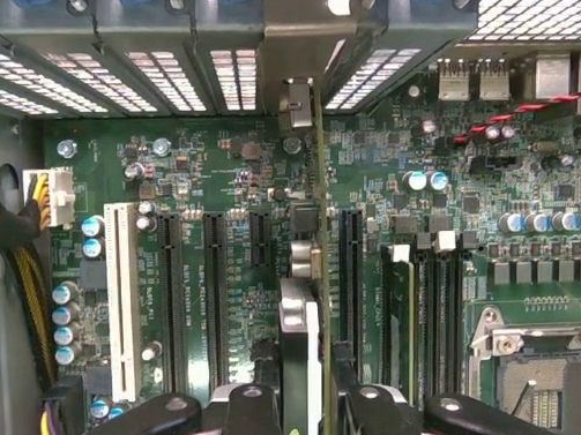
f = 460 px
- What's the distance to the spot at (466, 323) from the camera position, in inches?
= 8.6
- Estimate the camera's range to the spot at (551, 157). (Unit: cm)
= 21.4
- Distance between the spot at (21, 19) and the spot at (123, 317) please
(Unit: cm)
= 13.4
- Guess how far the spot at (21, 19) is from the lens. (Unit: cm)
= 9.2
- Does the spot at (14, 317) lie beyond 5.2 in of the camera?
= yes
